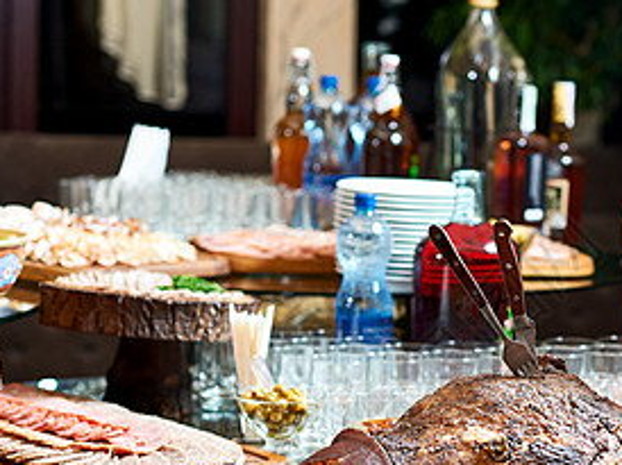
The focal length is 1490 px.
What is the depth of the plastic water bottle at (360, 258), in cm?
227.5
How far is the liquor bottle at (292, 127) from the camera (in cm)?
325.6
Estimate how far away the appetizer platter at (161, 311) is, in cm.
205.7
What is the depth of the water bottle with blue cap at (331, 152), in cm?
314.1
